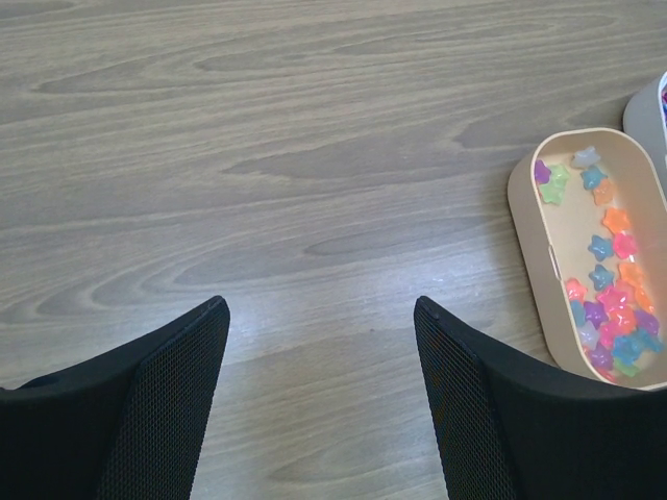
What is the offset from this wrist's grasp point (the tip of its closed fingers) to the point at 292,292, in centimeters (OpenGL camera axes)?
(-2.6, -0.8, -14.9)

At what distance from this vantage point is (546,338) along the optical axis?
0.994ft

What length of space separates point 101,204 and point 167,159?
0.057 metres

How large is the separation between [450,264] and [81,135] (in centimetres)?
29.7

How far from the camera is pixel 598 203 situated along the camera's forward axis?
333 millimetres

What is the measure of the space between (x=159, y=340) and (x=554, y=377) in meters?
0.089

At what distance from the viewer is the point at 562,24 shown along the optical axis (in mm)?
375

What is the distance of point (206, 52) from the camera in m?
0.330

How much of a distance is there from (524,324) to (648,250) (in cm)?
11.4

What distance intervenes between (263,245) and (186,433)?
0.201 m

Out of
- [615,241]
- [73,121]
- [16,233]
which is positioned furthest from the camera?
[615,241]

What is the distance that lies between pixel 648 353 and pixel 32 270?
455 millimetres

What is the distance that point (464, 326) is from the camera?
110mm

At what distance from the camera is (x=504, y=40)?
36.4 cm

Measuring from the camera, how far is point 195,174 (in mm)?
308

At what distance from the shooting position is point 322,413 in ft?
0.930

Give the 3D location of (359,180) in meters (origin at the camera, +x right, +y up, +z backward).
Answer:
(0.018, 0.058, -0.321)

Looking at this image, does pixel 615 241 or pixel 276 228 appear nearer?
pixel 276 228

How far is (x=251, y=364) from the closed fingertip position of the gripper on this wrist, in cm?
15.7

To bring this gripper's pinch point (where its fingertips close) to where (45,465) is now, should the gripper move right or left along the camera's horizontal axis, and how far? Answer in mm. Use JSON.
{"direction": "left", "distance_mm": 36}

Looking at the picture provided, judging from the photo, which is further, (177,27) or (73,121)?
(177,27)

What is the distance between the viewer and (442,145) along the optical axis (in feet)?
1.100

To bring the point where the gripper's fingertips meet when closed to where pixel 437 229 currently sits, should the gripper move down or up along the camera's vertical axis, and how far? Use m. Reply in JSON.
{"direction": "up", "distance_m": 0.039}

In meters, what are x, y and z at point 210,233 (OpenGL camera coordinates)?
(-0.093, 0.016, -0.300)

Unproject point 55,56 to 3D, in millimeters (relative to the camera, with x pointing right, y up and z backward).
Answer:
(-219, 155, -315)

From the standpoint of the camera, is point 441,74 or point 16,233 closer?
point 16,233

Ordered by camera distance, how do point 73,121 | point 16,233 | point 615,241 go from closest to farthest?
point 16,233, point 73,121, point 615,241
